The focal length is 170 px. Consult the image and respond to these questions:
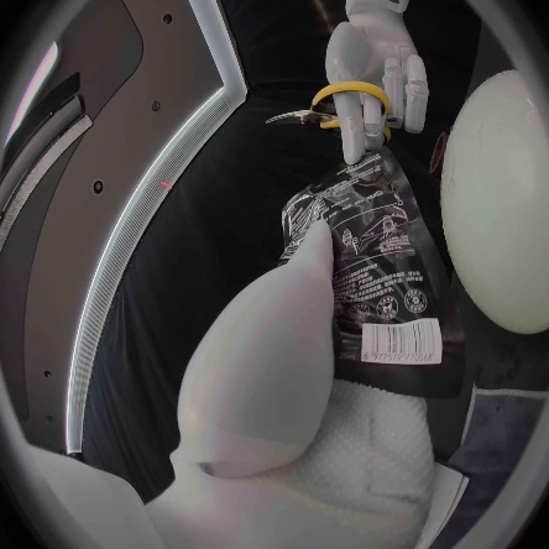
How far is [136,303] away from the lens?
872mm

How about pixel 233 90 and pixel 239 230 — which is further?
pixel 233 90

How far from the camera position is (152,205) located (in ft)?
3.51

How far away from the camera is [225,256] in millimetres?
766

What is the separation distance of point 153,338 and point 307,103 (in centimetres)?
156.2

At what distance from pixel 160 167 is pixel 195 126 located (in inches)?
15.20

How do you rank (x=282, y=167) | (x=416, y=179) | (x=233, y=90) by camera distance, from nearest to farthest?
(x=416, y=179) < (x=282, y=167) < (x=233, y=90)

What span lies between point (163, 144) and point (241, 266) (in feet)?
3.48

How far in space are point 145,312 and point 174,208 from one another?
0.59 m

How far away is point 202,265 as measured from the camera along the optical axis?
794 mm

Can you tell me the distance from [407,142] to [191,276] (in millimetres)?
1300

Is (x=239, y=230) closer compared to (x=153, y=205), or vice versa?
(x=239, y=230)

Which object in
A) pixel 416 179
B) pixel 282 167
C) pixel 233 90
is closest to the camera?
pixel 416 179

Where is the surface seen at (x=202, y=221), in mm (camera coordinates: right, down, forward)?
(-414, -239, 890)

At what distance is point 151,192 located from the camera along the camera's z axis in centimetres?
102.3

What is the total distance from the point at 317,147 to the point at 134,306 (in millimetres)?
1372

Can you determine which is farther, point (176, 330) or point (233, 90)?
point (233, 90)

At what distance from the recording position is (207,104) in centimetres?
103.4

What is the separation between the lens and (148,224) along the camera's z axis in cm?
108.0

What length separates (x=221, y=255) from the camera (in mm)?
774

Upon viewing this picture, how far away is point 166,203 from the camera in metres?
1.08

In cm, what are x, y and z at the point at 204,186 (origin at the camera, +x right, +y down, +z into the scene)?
(-46.2, -46.4, 99.1)

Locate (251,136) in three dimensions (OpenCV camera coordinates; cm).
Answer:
(-16.5, -77.0, 101.5)
